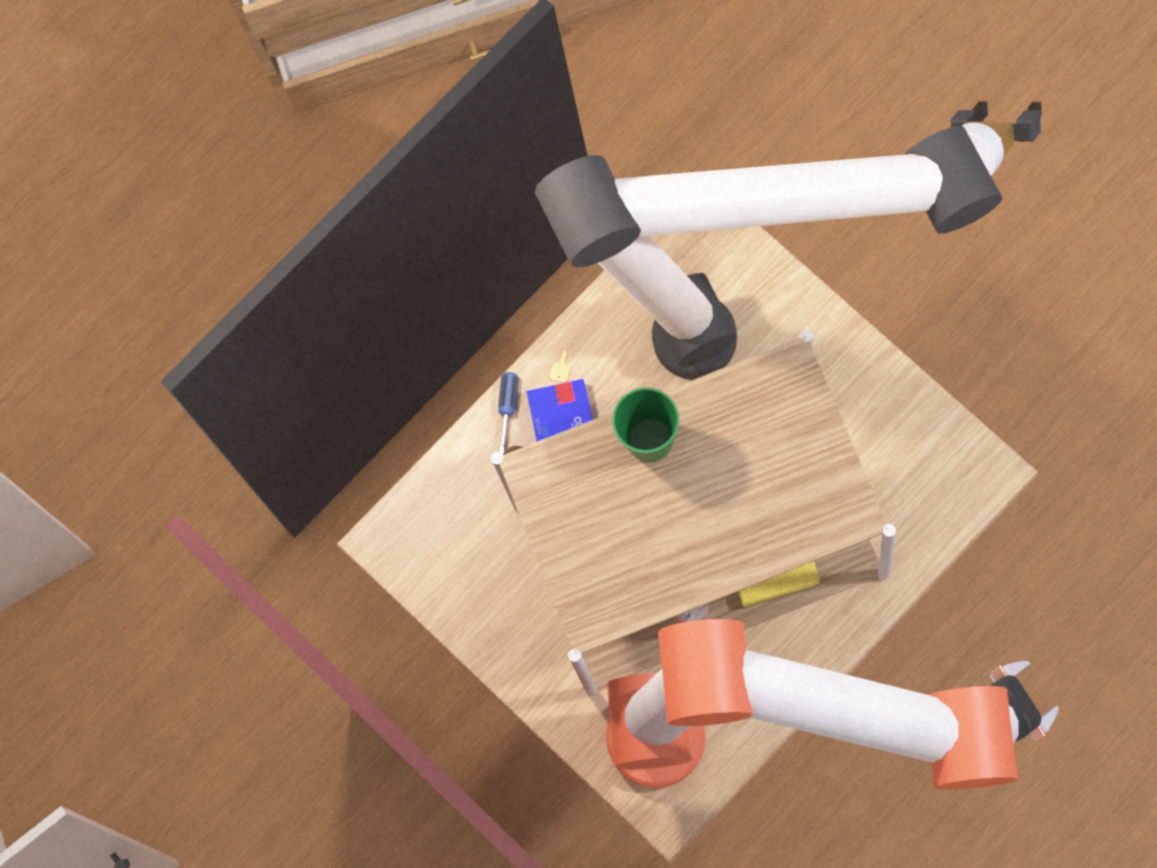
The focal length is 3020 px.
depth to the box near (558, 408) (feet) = 13
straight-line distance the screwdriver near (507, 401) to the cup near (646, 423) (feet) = 1
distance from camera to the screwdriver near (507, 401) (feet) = 13
